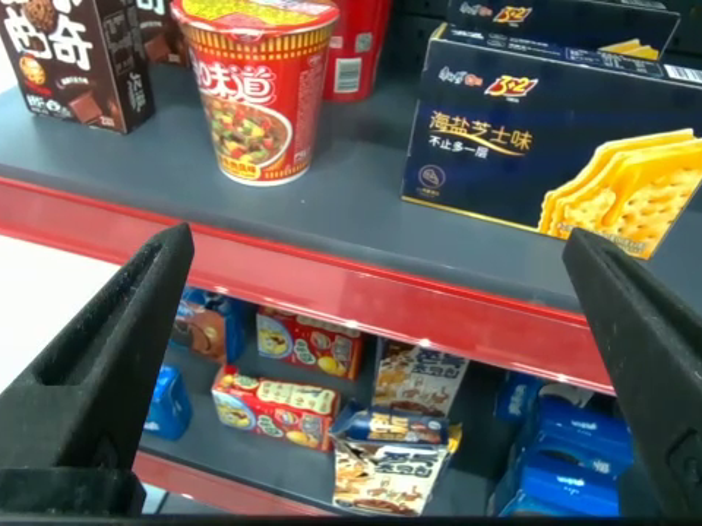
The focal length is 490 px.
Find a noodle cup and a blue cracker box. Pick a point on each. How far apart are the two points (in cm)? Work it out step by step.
Noodle cup: at (258, 38), depth ≈ 25.1 cm
Blue cracker box: at (572, 138), depth ≈ 26.3 cm
Gap across the image ≈ 17.5 cm
Depth gap = 26.3 - 25.1 = 1.2 cm
Distance = √(gap across the image² + depth gap²) = √(17.5² + 1.2²) = 17.5 cm
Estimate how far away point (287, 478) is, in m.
0.582
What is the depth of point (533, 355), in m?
0.277
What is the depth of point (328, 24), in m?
0.269
